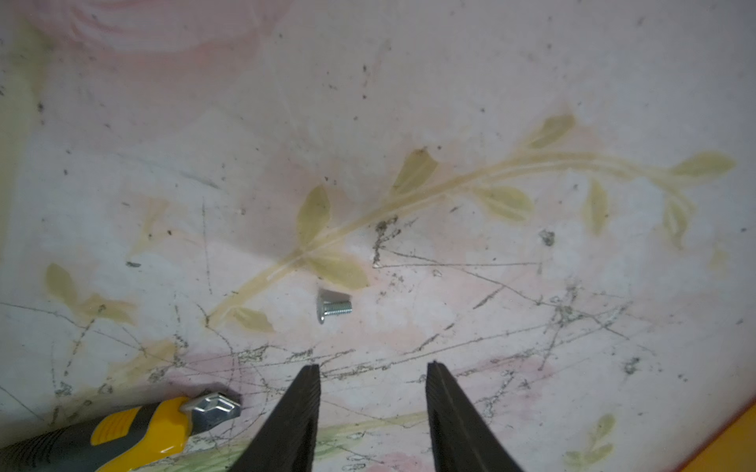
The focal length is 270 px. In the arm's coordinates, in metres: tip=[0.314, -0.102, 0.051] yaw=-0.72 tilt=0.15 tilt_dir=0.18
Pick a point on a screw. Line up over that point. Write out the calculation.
Screw: pixel (329, 308)
Going straight down, the gripper lands at: (366, 310)
Gap right in the image ≈ -0.018 m
Gap up in the image ≈ 0.003 m
Image right, in the arm's axes = (cos(yaw), sin(yaw)) = (cos(-0.72), sin(-0.72)) = (0.752, -0.659)
Image up, in the arm's axes = (-sin(yaw), cos(yaw)) = (0.659, 0.752)
Move = gap right · image right + gap up · image up = -0.018 · (0.752, -0.659) + 0.003 · (0.659, 0.752) = (-0.012, 0.014) m
Target = tip + move = (0.314, -0.102) + (-0.012, 0.014) = (0.302, -0.088) m
Distance to move = √((-0.012)² + 0.014²) = 0.018 m
Lined up before moving (within 0.02 m)? 0.018 < 0.02, so yes
